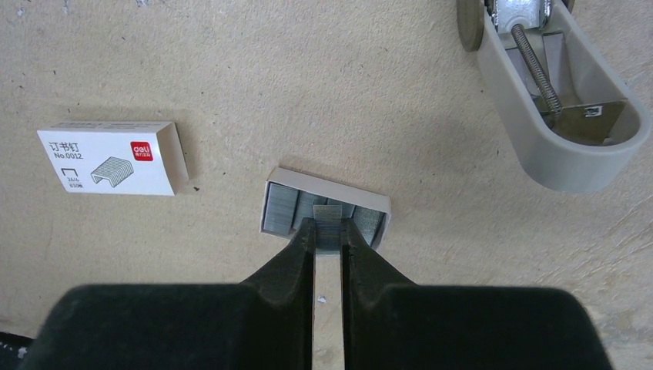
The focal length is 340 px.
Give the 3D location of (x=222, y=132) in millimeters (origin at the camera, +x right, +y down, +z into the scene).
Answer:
(-49, -26, 150)

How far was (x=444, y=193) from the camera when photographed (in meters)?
0.153

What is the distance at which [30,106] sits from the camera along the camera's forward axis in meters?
0.153

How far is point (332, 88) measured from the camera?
5.38 inches

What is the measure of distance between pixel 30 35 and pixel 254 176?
109 mm

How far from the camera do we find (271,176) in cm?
14.7

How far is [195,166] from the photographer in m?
0.159

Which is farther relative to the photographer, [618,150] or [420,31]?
[420,31]

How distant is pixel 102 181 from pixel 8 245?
0.104 m

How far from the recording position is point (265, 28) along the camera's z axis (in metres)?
0.129

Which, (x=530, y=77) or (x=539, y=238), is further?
(x=539, y=238)

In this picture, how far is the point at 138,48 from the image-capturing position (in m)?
0.137

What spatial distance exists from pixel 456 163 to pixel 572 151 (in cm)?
7.7

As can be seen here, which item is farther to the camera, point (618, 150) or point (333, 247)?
point (333, 247)

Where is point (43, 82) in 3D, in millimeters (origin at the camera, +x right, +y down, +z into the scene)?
(-129, -48, 147)

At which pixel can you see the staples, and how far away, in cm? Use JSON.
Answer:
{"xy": [329, 223], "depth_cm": 14.8}

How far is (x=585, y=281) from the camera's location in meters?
0.167

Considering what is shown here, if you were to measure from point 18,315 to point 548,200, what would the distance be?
326 millimetres
